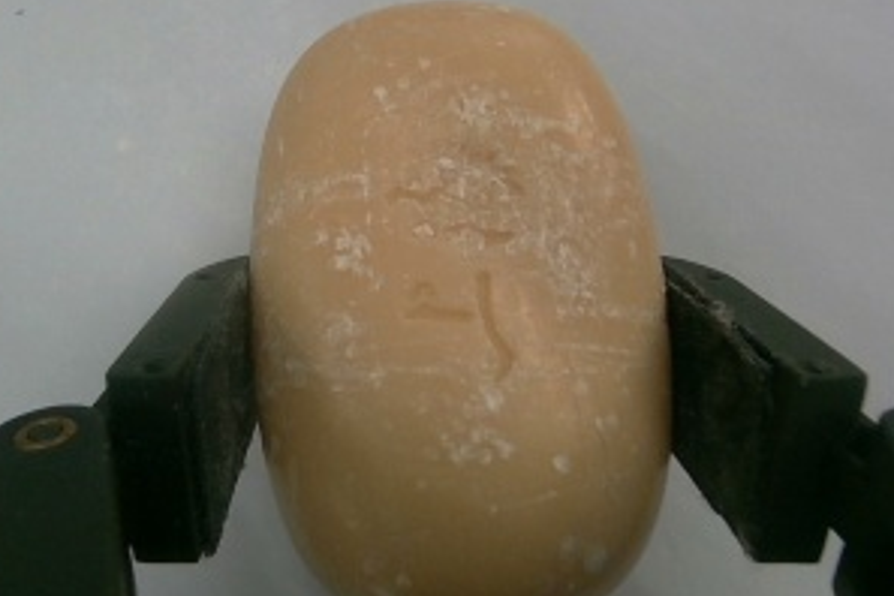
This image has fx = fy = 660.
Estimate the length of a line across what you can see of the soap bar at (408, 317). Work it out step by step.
Physical size ≈ 5.1 cm
Opposite edges: (253, 324), (662, 308)
Apparent size = √((662 - 253)² + (324 - 308)²) = 409 px
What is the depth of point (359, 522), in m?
0.073
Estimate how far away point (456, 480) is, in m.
0.070
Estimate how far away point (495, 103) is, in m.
0.081
